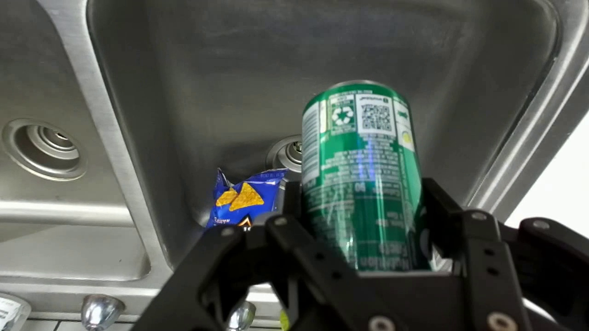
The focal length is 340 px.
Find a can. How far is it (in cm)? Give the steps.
Location: (360, 176)
Endpoints: (302, 184), (420, 172)
Apparent size = sqrt((420 - 302)^2 + (184 - 172)^2) = 119 px
Actual size ≈ 5.3 cm
Distance from the camera = focal length * actual size / apparent size = 340 * 5.3 / 119 = 15.1 cm
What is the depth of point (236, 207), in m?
0.461
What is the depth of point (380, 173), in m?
0.138
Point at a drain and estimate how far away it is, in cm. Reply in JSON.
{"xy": [42, 148], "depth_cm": 47.5}
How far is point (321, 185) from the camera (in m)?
0.144
